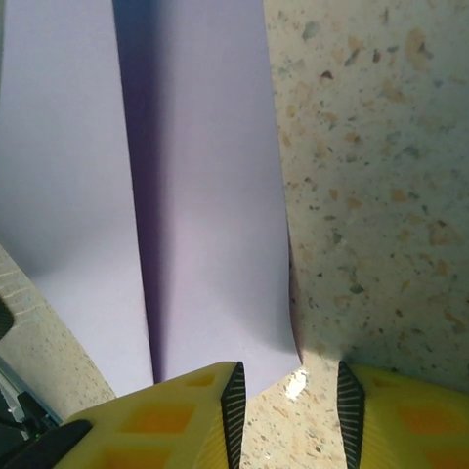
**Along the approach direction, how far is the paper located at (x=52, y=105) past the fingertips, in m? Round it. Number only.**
0.08

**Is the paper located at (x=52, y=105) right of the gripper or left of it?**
left

